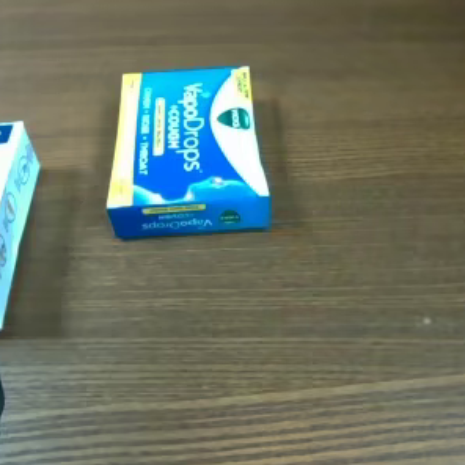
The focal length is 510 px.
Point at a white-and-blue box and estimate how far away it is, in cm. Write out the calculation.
Pixel: (187, 186)
Edges: (114, 157), (257, 146)
Size in pixels = √((257 − 114)² + (157 − 146)²) = 143 px
Physical size ≈ 7.5 cm
Distance = focal length × physical size / size in pixels = 510 × 7.5 / 143 = 26.7 cm
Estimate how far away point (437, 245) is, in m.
0.271
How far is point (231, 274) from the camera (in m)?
0.256
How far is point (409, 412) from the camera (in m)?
0.213
